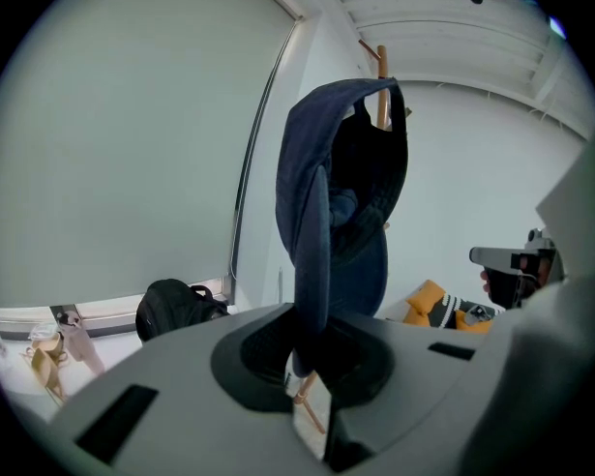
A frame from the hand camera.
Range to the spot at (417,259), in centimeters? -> 99.7 cm
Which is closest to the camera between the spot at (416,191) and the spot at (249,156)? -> the spot at (249,156)
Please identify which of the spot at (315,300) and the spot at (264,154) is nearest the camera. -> the spot at (315,300)
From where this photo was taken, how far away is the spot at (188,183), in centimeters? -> 46.6 cm
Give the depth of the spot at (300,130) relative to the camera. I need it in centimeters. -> 8.8 cm
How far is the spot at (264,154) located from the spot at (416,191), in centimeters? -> 115.2 cm
